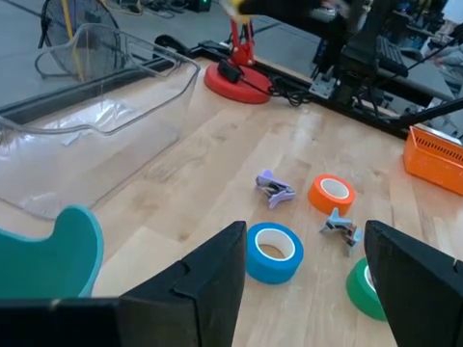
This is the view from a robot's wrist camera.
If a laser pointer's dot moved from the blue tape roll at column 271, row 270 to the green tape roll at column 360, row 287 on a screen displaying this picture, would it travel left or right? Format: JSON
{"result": "right"}
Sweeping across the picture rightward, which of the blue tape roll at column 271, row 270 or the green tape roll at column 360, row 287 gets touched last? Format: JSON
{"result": "the green tape roll"}
